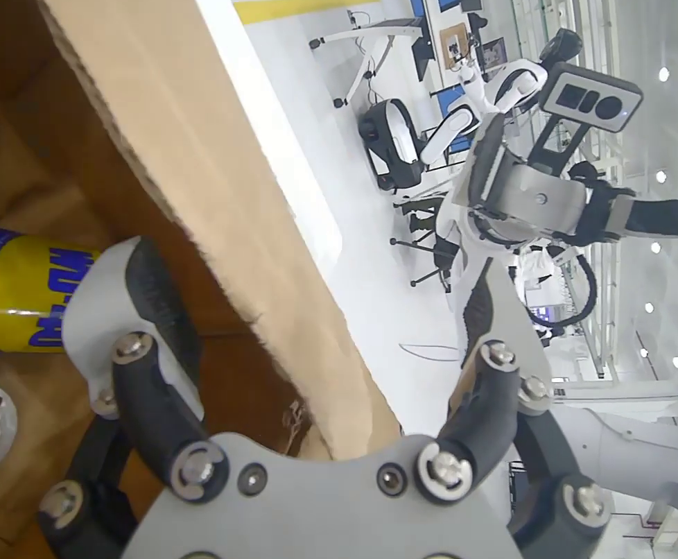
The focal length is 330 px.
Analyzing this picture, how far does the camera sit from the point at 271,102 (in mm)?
473

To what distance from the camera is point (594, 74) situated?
23.2 centimetres

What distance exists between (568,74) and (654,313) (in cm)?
783.1

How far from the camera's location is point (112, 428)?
0.080 metres

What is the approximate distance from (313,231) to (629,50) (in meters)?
7.977

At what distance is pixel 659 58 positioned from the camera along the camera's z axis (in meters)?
4.755

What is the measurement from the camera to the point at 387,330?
2505 millimetres

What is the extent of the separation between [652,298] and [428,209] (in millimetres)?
5445

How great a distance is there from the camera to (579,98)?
0.798ft

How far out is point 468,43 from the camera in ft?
6.280

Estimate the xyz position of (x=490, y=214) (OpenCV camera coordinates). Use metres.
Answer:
(0.111, -0.048, 0.245)

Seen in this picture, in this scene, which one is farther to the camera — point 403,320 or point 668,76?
point 668,76

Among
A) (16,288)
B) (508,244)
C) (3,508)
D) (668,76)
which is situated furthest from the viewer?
(668,76)

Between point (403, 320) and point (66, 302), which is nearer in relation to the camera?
point (66, 302)

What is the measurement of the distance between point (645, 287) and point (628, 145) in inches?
103.02

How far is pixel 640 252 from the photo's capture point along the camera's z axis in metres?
5.526

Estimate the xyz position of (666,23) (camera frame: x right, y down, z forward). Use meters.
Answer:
(5.119, -3.912, 4.415)

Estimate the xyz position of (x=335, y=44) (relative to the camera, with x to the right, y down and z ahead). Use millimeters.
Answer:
(-26, -1794, 2345)

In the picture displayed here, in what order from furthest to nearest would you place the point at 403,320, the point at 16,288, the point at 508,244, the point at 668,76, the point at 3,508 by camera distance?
the point at 668,76
the point at 403,320
the point at 508,244
the point at 3,508
the point at 16,288

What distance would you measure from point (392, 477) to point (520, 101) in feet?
8.772

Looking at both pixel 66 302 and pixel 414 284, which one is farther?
pixel 414 284

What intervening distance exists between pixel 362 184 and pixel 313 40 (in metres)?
1.030

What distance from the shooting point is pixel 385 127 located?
2407 mm
